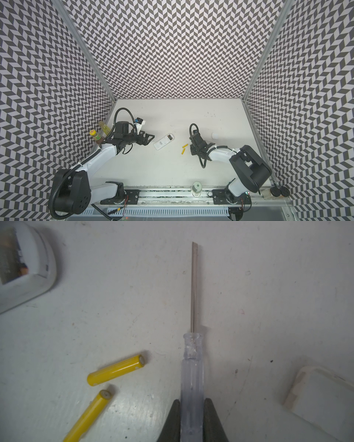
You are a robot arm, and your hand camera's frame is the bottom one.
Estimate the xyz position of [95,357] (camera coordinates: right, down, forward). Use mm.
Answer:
(-79, 17, 103)

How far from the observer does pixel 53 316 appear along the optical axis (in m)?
0.110

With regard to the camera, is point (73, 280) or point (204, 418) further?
point (73, 280)

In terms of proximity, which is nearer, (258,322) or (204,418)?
(204,418)

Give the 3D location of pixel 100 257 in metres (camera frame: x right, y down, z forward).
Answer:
(-0.082, -0.070, 0.114)

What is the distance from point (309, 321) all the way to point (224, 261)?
82mm

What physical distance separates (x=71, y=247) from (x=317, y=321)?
22.4 centimetres

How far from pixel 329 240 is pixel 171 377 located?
17.2cm

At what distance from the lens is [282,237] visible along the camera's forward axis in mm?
108

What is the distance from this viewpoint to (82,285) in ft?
0.367

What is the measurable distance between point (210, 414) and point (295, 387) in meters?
0.069

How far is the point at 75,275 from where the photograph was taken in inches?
4.46

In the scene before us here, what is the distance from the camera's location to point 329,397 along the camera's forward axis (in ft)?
0.283

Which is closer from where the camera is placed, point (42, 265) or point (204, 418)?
point (204, 418)

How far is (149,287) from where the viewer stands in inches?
4.26

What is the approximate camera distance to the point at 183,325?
0.337 feet

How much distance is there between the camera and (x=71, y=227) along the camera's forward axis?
0.119 metres

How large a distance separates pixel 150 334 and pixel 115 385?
0.157 feet

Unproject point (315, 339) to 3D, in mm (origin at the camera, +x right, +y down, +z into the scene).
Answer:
(98, 2, 96)

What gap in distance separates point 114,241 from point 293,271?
161mm

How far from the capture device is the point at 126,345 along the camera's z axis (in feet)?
0.338
